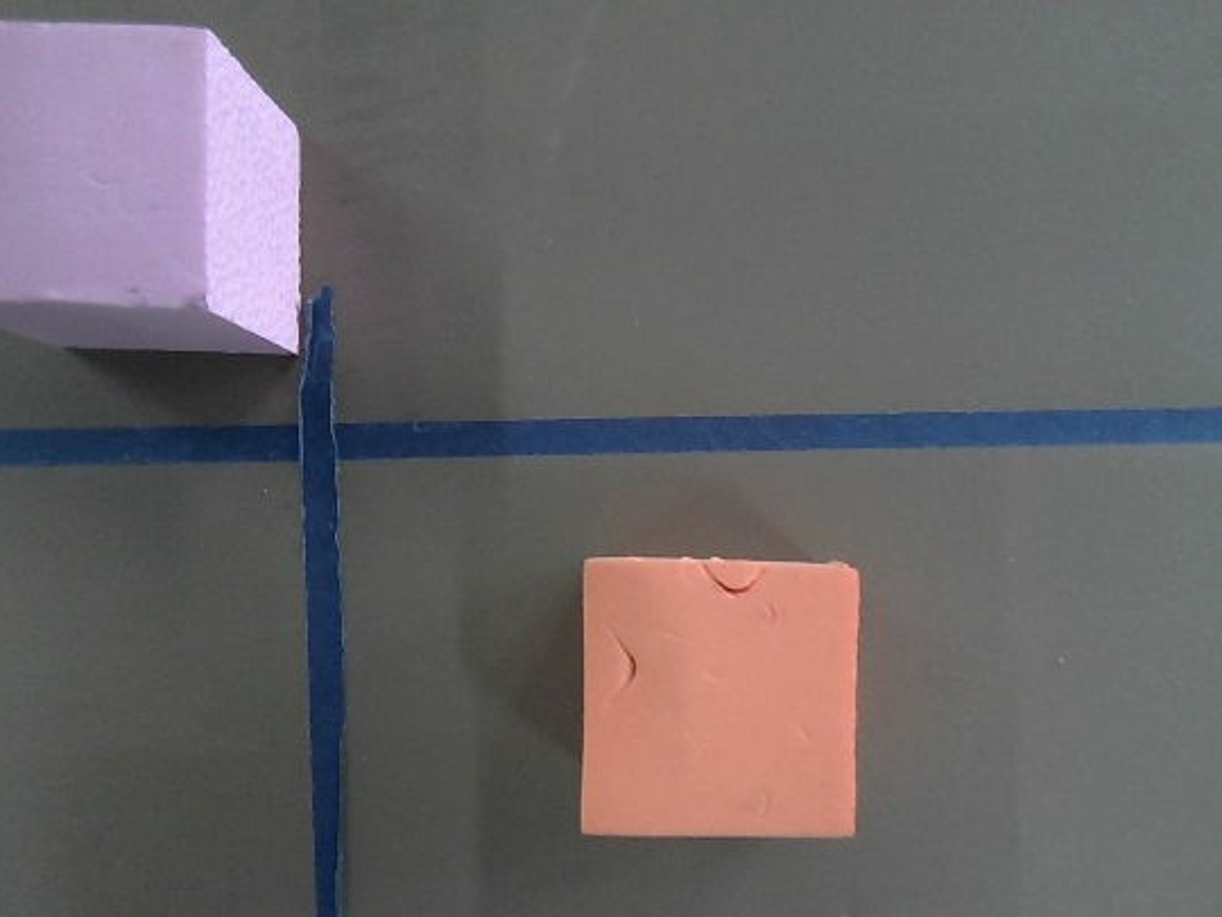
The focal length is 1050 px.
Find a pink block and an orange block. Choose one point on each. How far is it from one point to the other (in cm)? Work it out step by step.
Pink block: at (145, 159), depth ≈ 21.9 cm
Orange block: at (718, 657), depth ≈ 22.9 cm
Difference across the image ≈ 15.9 cm
Depth difference = 22.9 - 21.9 = 1.0 cm
Straight-line distance = √(difference across the image² + depth difference²) = √(15.9² + 1.0²) = 15.9 cm
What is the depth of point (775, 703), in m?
0.230
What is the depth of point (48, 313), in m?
0.228
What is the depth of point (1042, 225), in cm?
29.4
